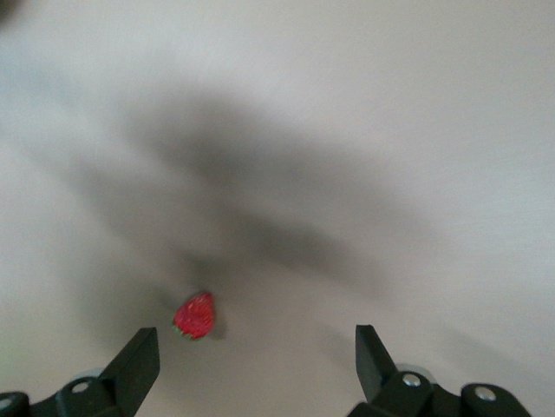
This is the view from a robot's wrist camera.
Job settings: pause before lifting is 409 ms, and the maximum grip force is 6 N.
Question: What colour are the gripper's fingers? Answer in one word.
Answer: Black

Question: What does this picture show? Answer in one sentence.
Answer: A single red strawberry lies on a plain pale surface near the two black fingers of a gripper, with soft shadows across the surface.

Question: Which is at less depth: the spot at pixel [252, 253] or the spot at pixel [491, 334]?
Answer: spot at pixel [491, 334]

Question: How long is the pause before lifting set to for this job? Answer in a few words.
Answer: 409 ms

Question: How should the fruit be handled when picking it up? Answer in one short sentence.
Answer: Grip it gently so it doesn't get squashed.

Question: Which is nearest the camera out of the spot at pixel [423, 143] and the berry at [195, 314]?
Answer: spot at pixel [423, 143]

